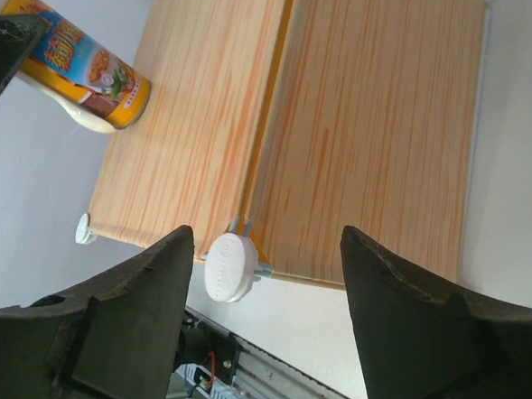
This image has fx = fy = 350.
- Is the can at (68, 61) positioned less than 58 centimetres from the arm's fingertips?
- yes
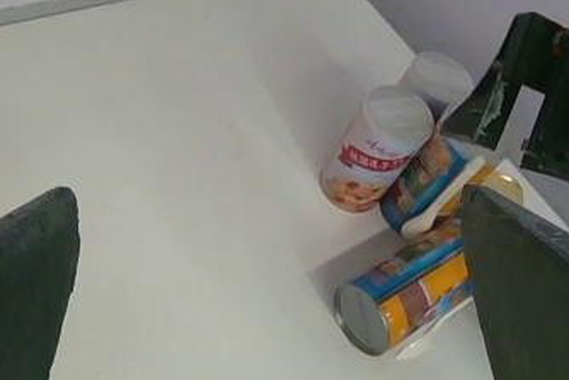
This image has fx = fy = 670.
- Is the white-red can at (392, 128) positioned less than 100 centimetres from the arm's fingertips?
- yes
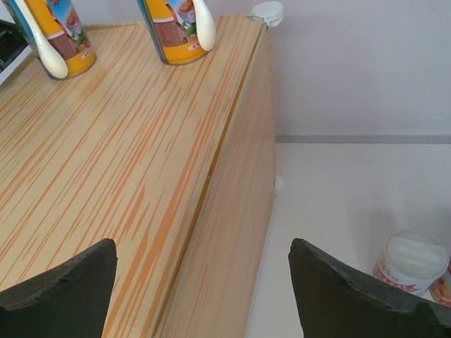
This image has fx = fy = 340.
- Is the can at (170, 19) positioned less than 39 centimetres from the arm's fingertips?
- yes
